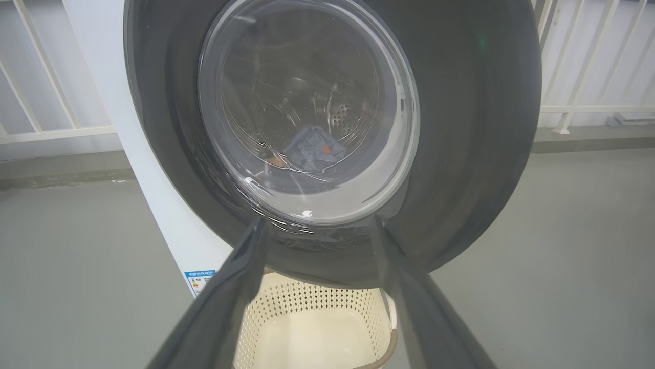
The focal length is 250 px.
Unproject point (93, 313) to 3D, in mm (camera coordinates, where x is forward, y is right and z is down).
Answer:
(545, -540, 309)

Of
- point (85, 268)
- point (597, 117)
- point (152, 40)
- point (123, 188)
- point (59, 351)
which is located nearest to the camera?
point (152, 40)

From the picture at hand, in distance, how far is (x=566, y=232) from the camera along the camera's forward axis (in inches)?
29.57

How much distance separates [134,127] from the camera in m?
0.358

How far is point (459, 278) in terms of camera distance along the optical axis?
624mm

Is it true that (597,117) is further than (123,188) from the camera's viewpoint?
Yes

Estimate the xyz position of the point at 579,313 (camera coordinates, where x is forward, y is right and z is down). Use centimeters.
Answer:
(51.9, 55.7, 29.6)

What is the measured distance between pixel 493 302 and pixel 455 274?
0.323ft

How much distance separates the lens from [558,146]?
4.185 feet

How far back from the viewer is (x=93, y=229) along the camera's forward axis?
767mm

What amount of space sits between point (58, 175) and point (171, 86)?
41.93 inches

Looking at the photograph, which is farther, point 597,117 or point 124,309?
point 597,117

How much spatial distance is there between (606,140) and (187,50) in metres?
1.925

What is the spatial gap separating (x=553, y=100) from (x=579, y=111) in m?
0.204

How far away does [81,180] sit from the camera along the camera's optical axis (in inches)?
37.26

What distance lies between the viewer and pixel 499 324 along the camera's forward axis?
20.19 inches

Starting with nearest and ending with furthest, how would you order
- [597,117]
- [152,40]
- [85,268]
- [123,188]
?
[152,40], [85,268], [123,188], [597,117]

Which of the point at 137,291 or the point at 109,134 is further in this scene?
the point at 109,134

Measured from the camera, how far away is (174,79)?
0.320m

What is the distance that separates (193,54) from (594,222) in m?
1.202

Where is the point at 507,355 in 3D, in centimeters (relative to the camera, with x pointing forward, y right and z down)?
(45.8, 34.4, 33.7)

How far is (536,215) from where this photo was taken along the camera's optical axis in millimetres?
837

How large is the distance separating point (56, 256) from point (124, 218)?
7.74 inches
